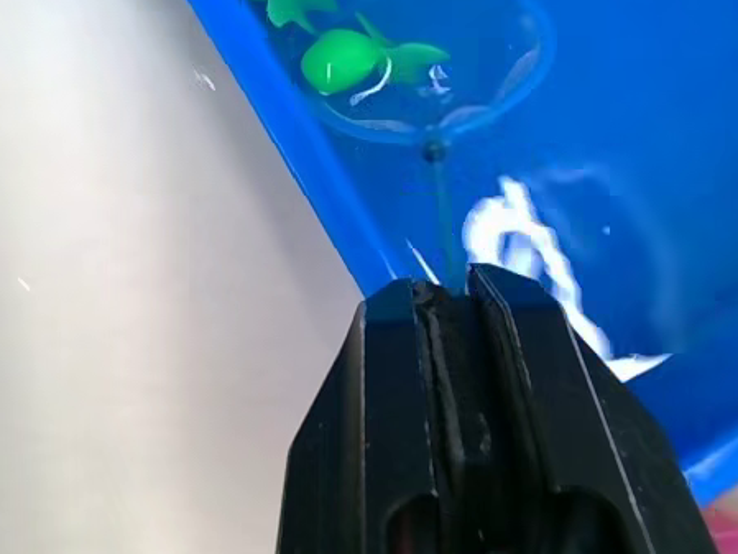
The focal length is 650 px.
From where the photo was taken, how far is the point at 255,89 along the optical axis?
14.7cm

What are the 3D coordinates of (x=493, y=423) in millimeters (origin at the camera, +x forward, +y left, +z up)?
(65, -13, -15)

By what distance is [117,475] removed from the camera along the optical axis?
7.68 inches

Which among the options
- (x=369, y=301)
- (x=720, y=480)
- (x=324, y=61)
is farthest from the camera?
(x=324, y=61)

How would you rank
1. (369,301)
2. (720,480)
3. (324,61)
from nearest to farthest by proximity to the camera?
(369,301), (720,480), (324,61)

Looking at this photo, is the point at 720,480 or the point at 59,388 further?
the point at 59,388

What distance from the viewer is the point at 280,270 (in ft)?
0.64

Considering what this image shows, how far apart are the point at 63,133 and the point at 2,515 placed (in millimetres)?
118

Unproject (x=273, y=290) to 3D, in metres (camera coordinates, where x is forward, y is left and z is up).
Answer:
(0.195, 0.028, -0.004)

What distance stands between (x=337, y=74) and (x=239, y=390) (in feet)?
0.32

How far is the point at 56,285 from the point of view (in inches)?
8.02

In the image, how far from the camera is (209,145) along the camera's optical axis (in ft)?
0.66

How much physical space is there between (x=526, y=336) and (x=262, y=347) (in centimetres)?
13.6

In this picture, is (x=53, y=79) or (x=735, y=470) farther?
(x=53, y=79)

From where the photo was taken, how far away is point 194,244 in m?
0.20

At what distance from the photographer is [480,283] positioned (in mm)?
81

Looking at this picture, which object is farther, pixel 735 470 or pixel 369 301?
pixel 735 470

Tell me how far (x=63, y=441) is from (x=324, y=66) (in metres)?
0.14

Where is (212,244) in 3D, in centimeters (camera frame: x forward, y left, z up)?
(19.9, 4.7, 1.0)

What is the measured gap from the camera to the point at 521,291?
0.08 meters

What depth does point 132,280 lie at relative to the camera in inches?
7.92

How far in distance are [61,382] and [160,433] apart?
3.5 centimetres
